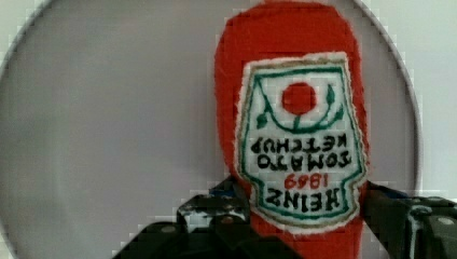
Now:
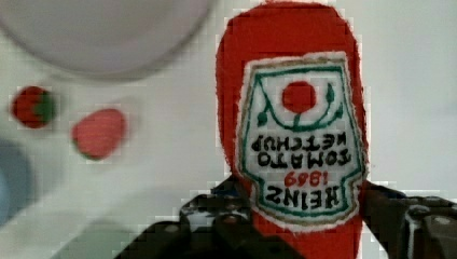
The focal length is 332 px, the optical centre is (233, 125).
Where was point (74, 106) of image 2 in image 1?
out of view
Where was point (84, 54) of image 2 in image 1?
out of view
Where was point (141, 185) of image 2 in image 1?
out of view
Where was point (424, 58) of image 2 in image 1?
out of view
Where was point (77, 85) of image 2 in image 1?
out of view
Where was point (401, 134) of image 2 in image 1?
out of view
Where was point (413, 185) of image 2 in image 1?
out of view
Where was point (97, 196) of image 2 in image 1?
out of view
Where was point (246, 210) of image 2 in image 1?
on the gripper
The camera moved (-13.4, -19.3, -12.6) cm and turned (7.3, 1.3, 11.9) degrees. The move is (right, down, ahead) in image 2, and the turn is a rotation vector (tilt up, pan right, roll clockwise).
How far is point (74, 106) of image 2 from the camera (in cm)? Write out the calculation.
Match in image 1: out of view, so can't triangulate
Estimated depth ≈ 32.4 cm
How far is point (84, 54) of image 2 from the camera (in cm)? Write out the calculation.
Match in image 1: out of view, so can't triangulate
Estimated depth ≈ 32.6 cm
